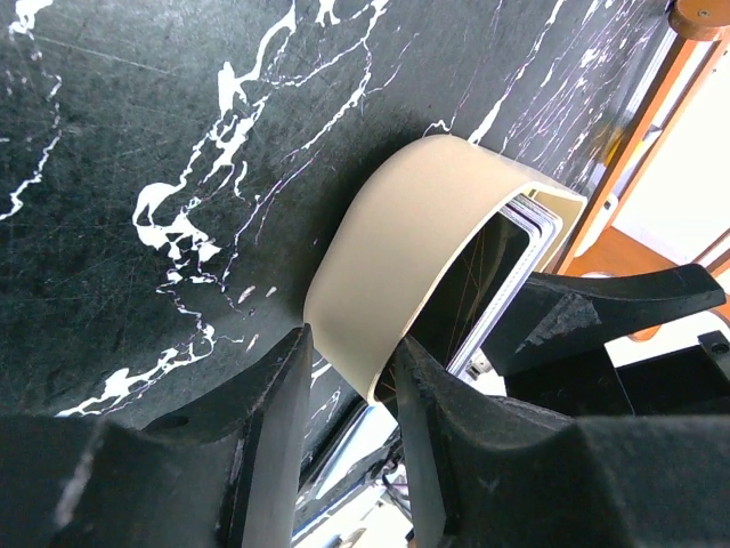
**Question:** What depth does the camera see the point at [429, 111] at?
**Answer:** Roughly 15.6 cm.

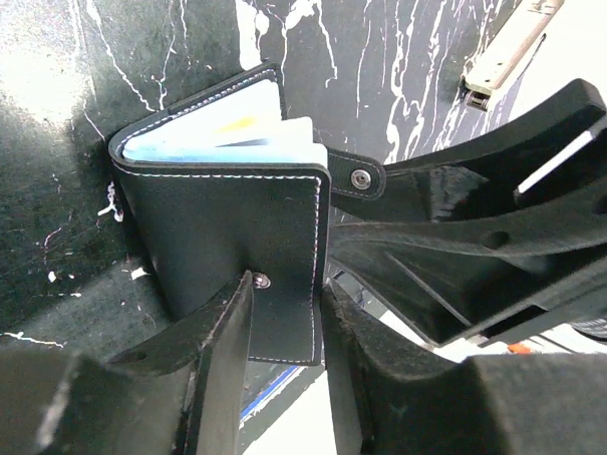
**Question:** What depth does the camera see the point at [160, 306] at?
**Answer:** Roughly 17.5 cm.

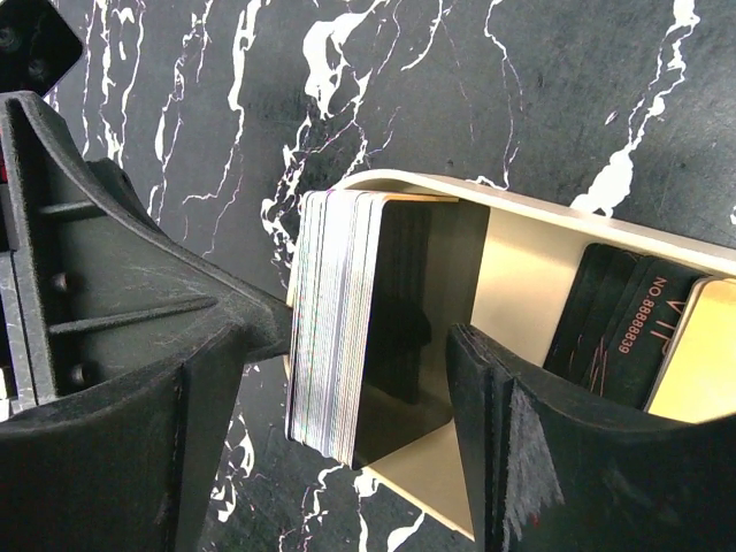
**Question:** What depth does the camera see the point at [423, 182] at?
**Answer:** Roughly 12.8 cm.

